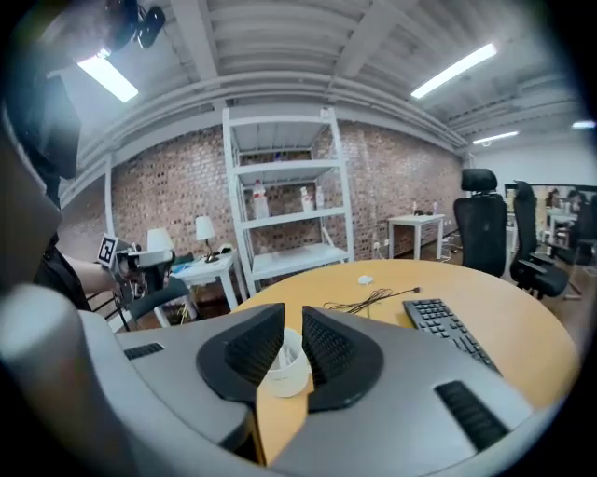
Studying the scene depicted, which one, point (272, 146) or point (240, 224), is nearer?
point (240, 224)

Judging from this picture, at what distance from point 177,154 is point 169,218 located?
32.65 inches

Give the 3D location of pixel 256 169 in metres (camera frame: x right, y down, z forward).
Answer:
(-0.306, -0.501, 0.951)

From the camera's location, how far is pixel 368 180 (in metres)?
1.817

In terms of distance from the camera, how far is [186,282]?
90.3 centimetres

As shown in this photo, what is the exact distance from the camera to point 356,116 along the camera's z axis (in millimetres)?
1600

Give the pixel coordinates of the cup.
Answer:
(285,368)

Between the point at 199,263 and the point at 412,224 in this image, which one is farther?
the point at 412,224

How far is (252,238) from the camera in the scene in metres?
1.638

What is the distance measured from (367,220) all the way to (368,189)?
1.460 ft

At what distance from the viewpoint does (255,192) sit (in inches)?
41.64

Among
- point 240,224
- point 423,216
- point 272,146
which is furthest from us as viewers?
point 423,216

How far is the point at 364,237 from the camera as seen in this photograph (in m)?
1.928

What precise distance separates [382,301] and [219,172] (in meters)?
1.874

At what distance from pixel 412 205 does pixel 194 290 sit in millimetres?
3648

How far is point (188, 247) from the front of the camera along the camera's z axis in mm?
1503

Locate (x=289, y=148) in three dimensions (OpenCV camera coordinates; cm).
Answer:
(-9.6, -103.7, 148.4)

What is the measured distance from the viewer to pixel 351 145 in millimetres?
1694
